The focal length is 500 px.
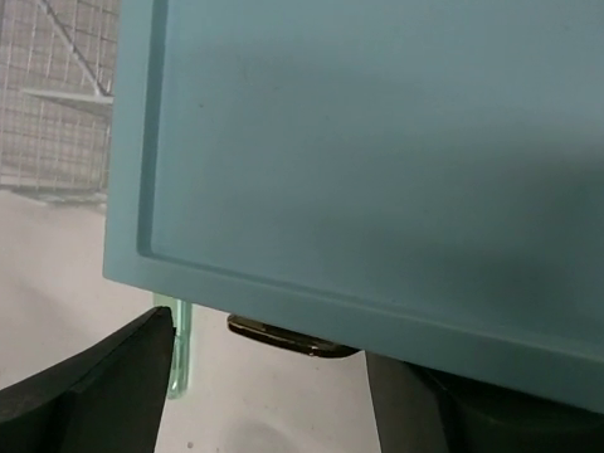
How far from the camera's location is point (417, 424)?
8.7 cm

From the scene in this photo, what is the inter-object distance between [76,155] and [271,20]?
32.9 cm

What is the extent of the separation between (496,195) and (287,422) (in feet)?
0.767

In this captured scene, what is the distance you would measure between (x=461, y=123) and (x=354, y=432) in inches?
8.41

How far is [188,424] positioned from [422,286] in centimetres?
28.0

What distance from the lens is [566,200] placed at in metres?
0.071

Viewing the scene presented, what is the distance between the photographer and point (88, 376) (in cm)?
8.7

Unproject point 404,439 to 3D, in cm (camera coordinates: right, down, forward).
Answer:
(2.0, 4.2, 9.7)

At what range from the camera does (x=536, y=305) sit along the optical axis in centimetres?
7.7

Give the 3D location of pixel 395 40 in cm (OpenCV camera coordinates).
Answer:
(1.6, -3.1, 8.5)

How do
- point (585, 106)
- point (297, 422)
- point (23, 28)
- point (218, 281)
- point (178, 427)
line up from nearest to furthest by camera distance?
point (585, 106), point (218, 281), point (297, 422), point (178, 427), point (23, 28)

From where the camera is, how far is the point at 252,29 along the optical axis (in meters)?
0.102

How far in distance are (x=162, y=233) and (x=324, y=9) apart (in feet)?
0.201

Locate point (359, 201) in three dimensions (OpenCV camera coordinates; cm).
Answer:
(1.0, -0.4, 8.7)

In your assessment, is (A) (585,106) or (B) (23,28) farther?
(B) (23,28)

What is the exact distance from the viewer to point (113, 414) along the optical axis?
9.4cm

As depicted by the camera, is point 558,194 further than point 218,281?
No

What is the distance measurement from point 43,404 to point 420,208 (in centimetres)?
6.7

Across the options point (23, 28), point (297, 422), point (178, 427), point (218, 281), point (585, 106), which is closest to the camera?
point (585, 106)

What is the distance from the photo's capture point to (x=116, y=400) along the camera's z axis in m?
0.095

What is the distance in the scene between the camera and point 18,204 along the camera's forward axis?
0.431 meters

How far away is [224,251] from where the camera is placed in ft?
0.349

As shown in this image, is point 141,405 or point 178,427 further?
point 178,427
